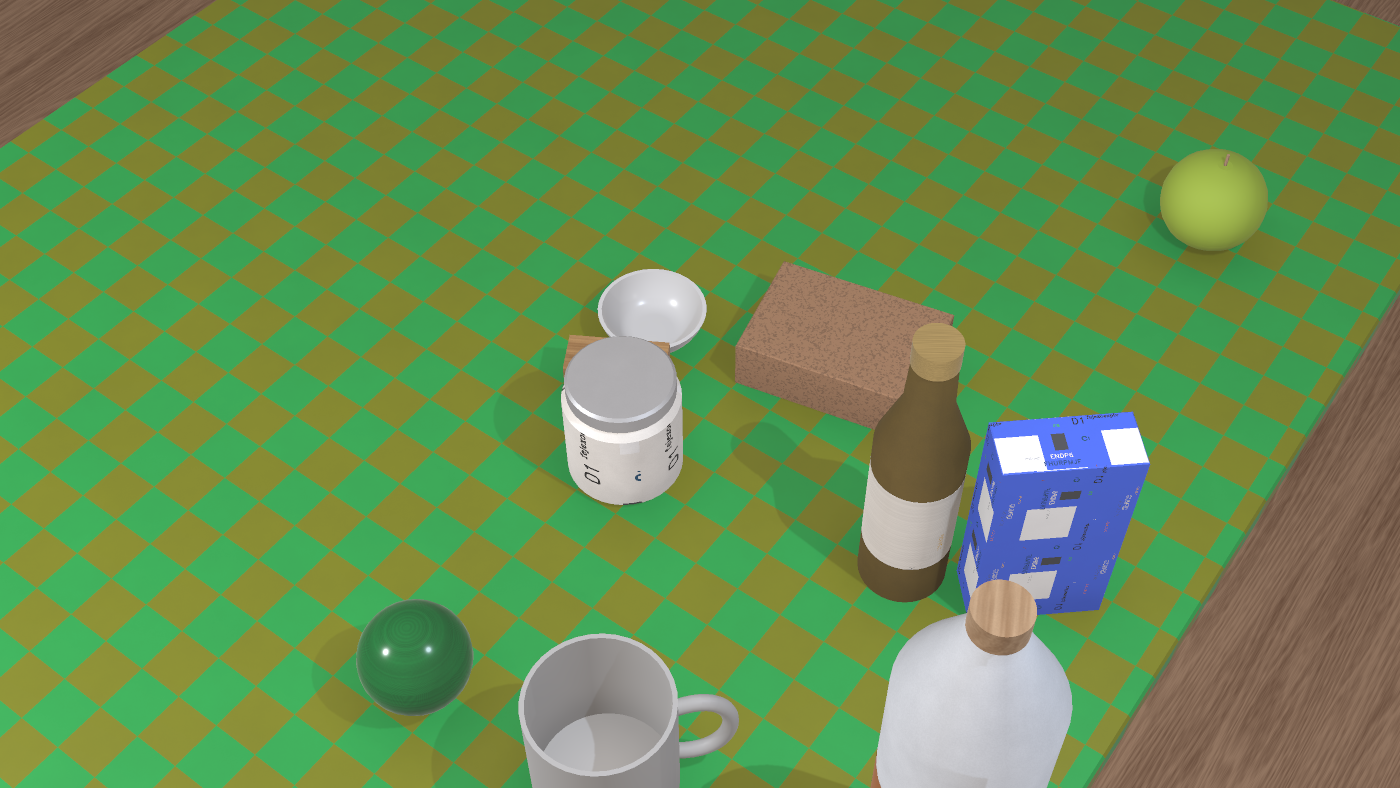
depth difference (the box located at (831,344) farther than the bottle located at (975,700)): 43.2 centimeters
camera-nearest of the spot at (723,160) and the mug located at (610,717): The mug located at (610,717)
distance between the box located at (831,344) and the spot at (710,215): 20.0 centimeters
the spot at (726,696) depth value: 105.2 centimeters
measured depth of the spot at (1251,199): 124.7 centimeters
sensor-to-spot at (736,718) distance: 97.5 centimeters
